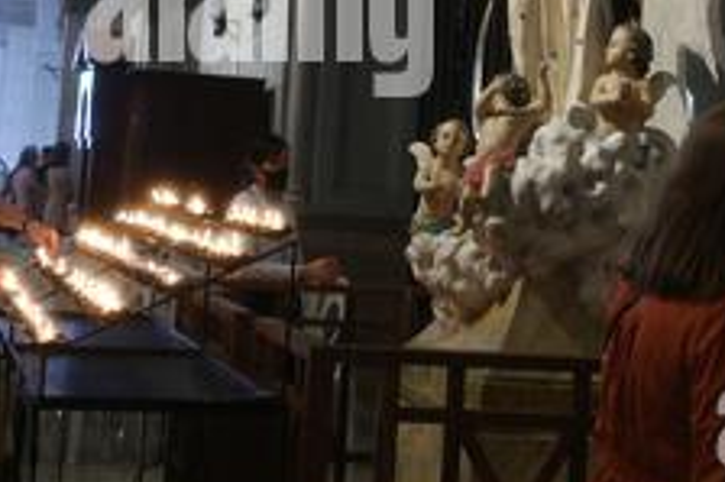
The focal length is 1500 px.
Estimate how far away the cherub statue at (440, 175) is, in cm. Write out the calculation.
Endpoints: (439, 122), (441, 230)
Actual span ≈ 36.5 cm
Span in the image = sqrt((441 - 439)^2 + (230 - 122)^2) = 108 px
Distance from the camera = focal length * actual span / span in the image = 1500 * 36.5 / 108 = 506.9 cm
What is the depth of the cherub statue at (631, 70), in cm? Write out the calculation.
Endpoints: (651, 37), (601, 120)
Actual span ≈ 27.6 cm
Span in the image = sqrt((651 - 601)^2 + (120 - 37)^2) = 97 px
Distance from the camera = focal length * actual span / span in the image = 1500 * 27.6 / 97 = 426.8 cm
